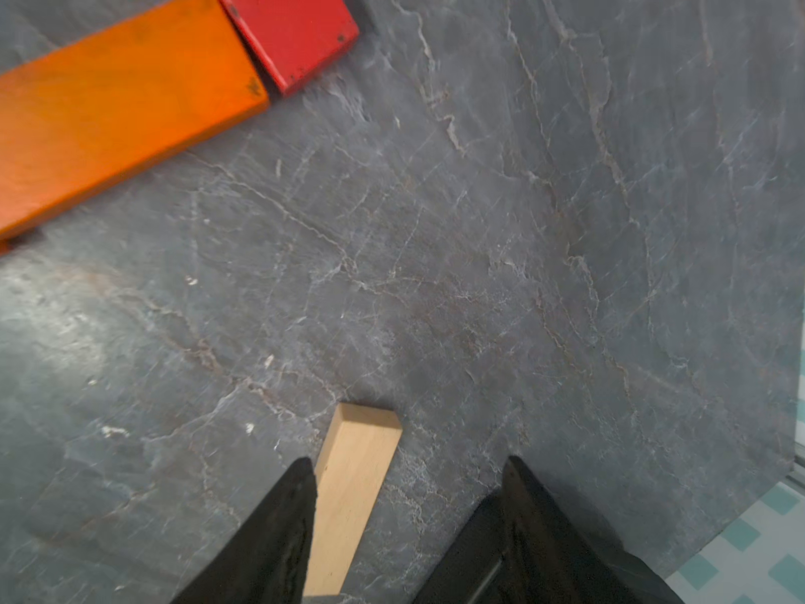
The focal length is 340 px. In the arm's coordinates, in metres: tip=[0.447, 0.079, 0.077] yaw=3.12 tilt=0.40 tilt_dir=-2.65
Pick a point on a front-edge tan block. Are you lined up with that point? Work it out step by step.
Front-edge tan block: at (365, 431)
Spot straight below the gripper: (360, 369)
Error right in the picture ≈ -0.002 m
Error up in the picture ≈ -0.021 m
Picture right, in the arm's axes = (cos(yaw), sin(yaw)) = (cos(3.12), sin(3.12)) = (-1.000, 0.022)
Picture up, in the arm's axes = (-sin(yaw), cos(yaw)) = (-0.022, -1.000)
Move = error right * picture right + error up * picture up = -0.002 * (-1.000, 0.022) + (-0.021) * (-0.022, -1.000) = (0.002, 0.021) m
Goal = tip + move = (0.447, 0.079) + (0.002, 0.021) = (0.449, 0.100) m
Length of the move = sqrt(0.002^2 + 0.021^2) = 0.021 m
Lined up (within 0.02 m)? 0.021 >= 0.02, so no
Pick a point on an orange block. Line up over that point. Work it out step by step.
Orange block: at (40, 137)
Spot straight below the gripper: (360, 369)
Error right in the picture ≈ -0.089 m
Error up in the picture ≈ 0.087 m
Picture right, in the arm's axes = (cos(yaw), sin(yaw)) = (cos(3.12), sin(3.12)) = (-1.000, 0.022)
Picture up, in the arm's axes = (-sin(yaw), cos(yaw)) = (-0.022, -1.000)
Move = error right * picture right + error up * picture up = -0.089 * (-1.000, 0.022) + 0.087 * (-0.022, -1.000) = (0.087, -0.089) m
Goal = tip + move = (0.447, 0.079) + (0.087, -0.089) = (0.534, -0.010) m
Length of the move = sqrt(0.087^2 + (-0.089)^2) = 0.124 m
Already lined up (within 0.02 m)? 0.124 >= 0.02, so no
